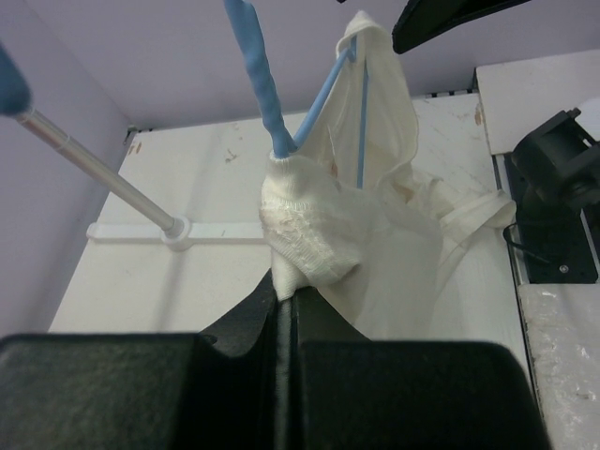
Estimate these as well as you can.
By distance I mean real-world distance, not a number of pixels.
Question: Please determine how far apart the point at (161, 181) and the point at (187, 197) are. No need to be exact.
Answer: 8 cm

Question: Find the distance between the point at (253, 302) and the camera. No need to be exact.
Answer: 10 cm

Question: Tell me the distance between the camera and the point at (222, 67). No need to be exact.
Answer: 69 cm

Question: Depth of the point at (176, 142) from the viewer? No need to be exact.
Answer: 76 cm

